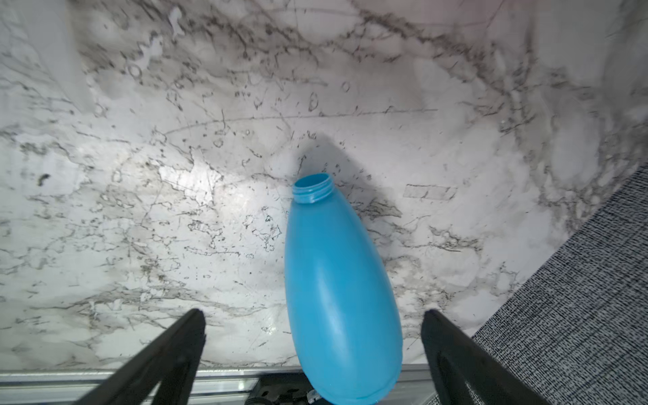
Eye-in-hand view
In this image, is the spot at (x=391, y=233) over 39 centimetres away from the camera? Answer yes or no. no
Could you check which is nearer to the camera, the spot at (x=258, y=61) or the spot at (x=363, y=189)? spot at (x=258, y=61)
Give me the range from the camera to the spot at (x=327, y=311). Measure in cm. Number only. 12.3
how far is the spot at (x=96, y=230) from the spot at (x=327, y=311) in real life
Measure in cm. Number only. 14.9
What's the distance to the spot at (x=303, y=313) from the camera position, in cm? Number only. 13.0
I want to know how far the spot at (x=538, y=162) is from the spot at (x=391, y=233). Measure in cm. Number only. 16.7
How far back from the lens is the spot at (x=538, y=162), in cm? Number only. 22.9
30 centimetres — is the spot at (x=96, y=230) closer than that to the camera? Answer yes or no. yes
